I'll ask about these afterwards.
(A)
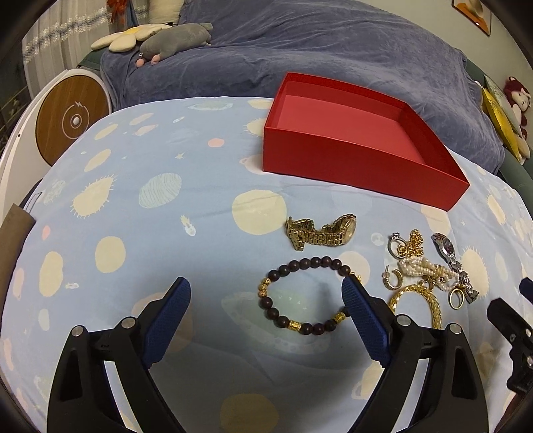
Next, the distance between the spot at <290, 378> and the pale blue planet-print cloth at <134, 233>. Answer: 16.5 centimetres
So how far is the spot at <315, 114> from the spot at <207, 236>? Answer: 25.9 centimetres
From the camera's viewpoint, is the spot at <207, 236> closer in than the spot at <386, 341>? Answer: No
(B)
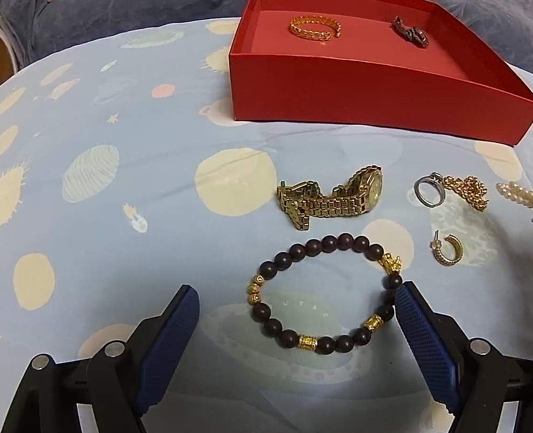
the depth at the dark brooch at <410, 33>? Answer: 27.1 centimetres
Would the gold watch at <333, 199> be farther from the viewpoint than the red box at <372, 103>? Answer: No
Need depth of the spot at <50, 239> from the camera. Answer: 14.2 centimetres
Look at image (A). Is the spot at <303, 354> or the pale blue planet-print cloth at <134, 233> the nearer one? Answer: The spot at <303, 354>
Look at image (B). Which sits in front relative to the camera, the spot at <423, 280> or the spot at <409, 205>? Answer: The spot at <423, 280>
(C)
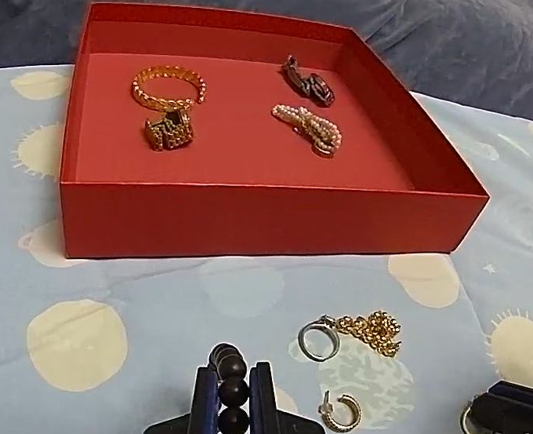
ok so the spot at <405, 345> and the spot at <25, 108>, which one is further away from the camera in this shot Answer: The spot at <25, 108>
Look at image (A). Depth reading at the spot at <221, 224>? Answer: 16.3 centimetres
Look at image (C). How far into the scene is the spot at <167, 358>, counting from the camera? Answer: 20.6 centimetres
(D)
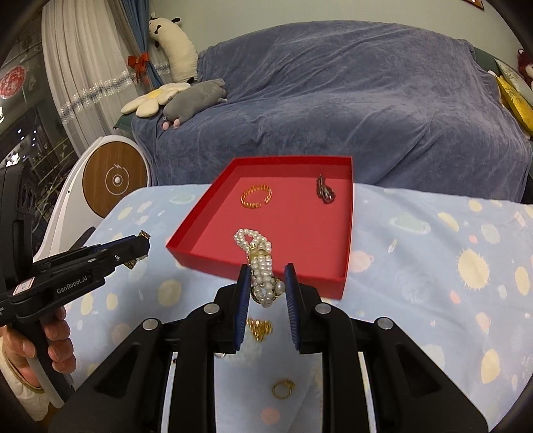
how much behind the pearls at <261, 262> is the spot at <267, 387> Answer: 3.1 centimetres
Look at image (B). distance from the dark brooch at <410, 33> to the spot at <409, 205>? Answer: 26.3 centimetres
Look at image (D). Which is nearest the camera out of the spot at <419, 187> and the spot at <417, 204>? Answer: The spot at <417, 204>
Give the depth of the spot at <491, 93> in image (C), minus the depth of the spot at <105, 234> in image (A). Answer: 86.1 centimetres
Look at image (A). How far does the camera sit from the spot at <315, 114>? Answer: 29.1 centimetres
